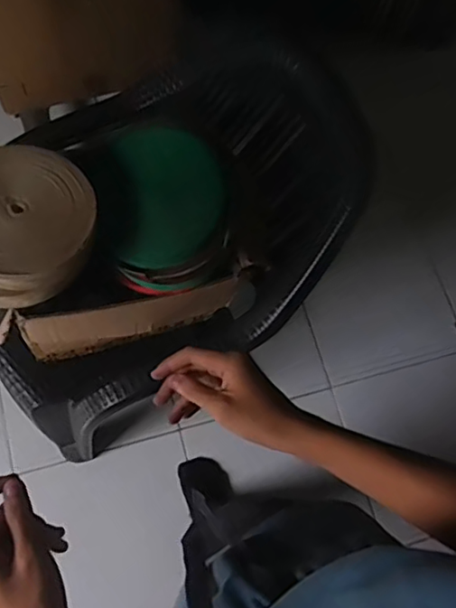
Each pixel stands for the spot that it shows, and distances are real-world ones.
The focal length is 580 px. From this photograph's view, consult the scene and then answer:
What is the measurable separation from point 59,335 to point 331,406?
813 mm

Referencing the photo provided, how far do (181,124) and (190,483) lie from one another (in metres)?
0.814

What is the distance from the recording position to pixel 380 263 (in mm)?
1576

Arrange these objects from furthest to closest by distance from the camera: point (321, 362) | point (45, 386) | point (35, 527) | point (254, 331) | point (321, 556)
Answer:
point (321, 362), point (45, 386), point (254, 331), point (321, 556), point (35, 527)

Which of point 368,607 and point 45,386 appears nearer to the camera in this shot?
point 368,607

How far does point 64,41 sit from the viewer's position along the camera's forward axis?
0.946 meters

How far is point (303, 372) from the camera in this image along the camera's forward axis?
1533mm

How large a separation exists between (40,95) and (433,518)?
0.980 meters

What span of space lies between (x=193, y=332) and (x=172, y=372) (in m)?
0.595

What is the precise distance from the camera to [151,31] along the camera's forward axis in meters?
1.003

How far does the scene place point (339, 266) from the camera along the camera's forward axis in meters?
1.570

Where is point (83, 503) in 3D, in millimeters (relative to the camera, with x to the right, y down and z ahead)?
(-341, 469, 1360)

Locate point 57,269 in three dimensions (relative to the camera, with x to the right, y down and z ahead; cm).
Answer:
(-23.2, -4.7, 77.7)

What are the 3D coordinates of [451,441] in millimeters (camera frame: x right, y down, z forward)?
(562, 344, 1483)

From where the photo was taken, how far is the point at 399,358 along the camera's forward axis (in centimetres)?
153.9

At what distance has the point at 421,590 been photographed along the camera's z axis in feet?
1.033

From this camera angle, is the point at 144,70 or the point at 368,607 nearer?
the point at 368,607

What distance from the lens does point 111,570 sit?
1.355 m

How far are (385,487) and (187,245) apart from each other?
1.584ft

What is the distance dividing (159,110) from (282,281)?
41.1 cm

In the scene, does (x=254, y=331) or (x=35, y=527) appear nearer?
(x=35, y=527)

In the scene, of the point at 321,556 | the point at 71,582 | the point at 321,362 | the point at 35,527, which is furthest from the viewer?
the point at 321,362

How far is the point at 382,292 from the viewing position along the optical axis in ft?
5.101
